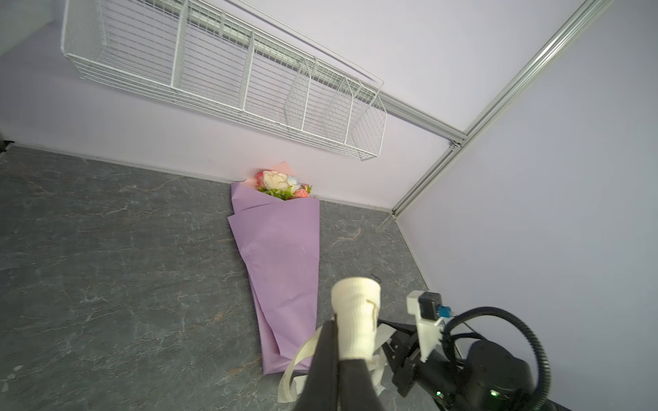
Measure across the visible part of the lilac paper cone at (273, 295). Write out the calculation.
Real size: about 39.4 cm
Edges: (273, 197), (273, 372)
Size in pixels = 372 - 197 = 175 px
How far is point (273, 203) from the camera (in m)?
0.661
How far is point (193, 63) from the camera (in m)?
0.489
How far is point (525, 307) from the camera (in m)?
0.668
